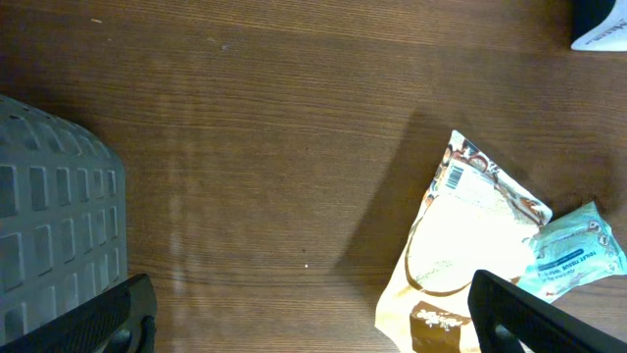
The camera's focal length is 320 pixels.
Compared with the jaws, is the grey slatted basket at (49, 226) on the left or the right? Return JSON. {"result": "left"}
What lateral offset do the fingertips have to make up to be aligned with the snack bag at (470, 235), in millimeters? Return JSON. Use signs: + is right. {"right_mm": 157}
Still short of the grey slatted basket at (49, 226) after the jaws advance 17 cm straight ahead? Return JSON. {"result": false}
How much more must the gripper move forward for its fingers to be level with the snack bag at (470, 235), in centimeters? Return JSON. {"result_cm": 18.9}
